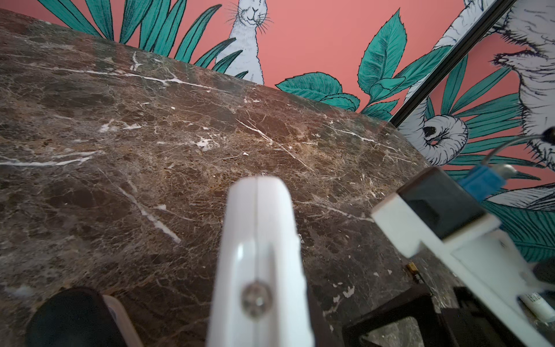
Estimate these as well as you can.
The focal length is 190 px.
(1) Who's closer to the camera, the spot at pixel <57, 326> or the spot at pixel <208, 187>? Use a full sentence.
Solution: Comparing the spot at pixel <57, 326> with the spot at pixel <208, 187>, the nearer to the camera is the spot at pixel <57, 326>.
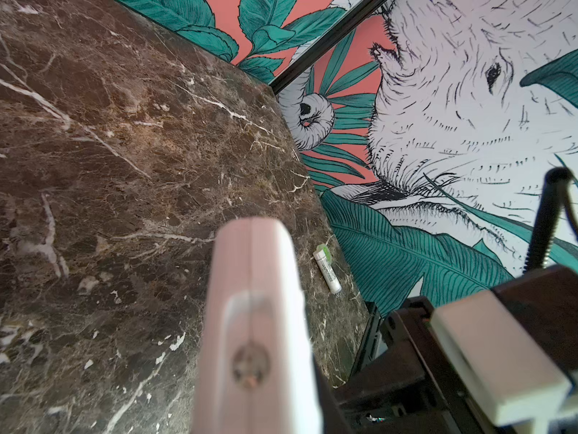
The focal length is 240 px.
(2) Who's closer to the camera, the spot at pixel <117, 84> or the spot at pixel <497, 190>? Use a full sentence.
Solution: Comparing the spot at pixel <117, 84> with the spot at pixel <497, 190>, the nearer to the camera is the spot at pixel <117, 84>.
